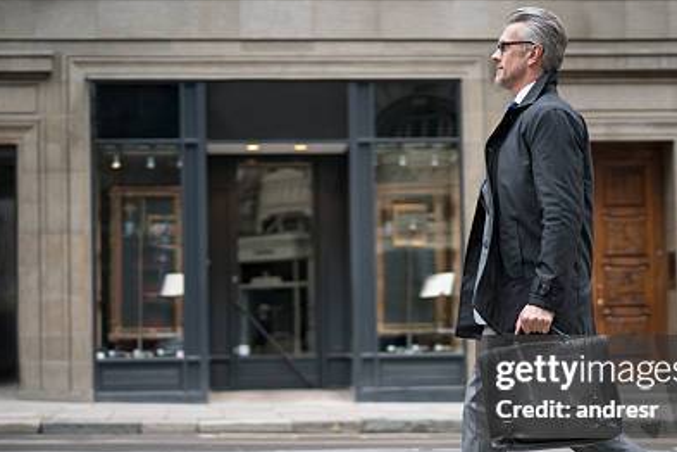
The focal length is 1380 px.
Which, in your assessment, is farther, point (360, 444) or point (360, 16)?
point (360, 16)

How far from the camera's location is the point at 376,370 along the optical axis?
1793cm

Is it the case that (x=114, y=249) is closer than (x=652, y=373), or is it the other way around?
(x=652, y=373)

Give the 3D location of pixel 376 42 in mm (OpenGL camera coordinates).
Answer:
(495, 2388, -18108)

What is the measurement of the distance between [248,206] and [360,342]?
278cm

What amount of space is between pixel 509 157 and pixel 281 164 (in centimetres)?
1406

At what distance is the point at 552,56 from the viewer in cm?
550

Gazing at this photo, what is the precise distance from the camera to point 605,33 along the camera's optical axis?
59.9 ft

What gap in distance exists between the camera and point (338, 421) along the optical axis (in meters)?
15.4

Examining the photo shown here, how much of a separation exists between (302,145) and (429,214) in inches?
75.2

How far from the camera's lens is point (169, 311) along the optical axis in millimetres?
18018

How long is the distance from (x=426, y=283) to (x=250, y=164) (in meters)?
3.05

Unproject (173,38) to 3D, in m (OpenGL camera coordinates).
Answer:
(-2.13, 2.40, -17.98)

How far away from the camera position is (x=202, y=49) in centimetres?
1802

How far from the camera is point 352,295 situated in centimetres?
1833

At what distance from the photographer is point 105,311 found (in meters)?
18.0

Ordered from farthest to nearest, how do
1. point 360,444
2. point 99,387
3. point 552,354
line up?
point 99,387
point 360,444
point 552,354

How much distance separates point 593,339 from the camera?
199 inches

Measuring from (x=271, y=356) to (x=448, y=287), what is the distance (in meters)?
2.83

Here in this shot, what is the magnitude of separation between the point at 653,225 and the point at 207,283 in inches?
243

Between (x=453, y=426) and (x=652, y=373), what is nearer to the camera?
(x=652, y=373)

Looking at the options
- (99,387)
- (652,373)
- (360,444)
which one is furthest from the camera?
(99,387)

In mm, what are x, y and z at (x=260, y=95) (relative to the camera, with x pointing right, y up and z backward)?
(-1009, 1694, -18148)
